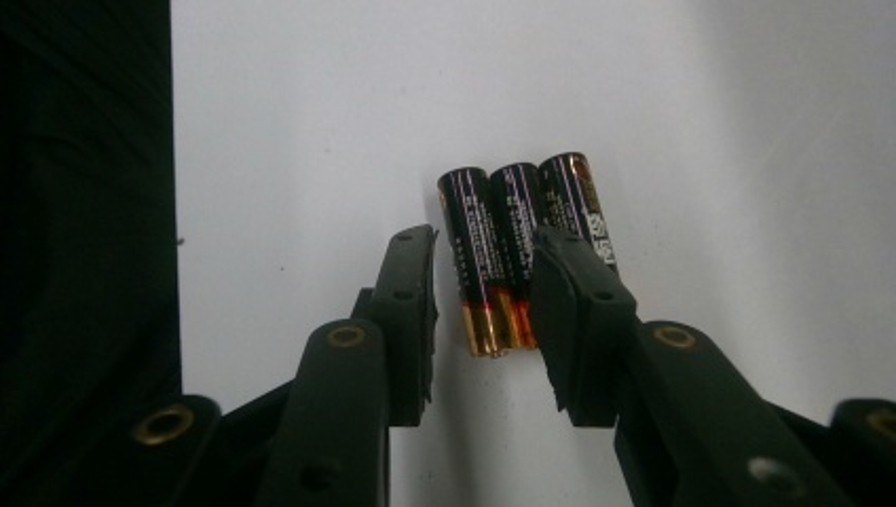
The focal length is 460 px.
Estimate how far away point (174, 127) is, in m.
0.140
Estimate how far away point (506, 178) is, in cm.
12.3
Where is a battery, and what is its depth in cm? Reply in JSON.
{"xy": [493, 336], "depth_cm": 11.6}
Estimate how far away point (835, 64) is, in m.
0.146
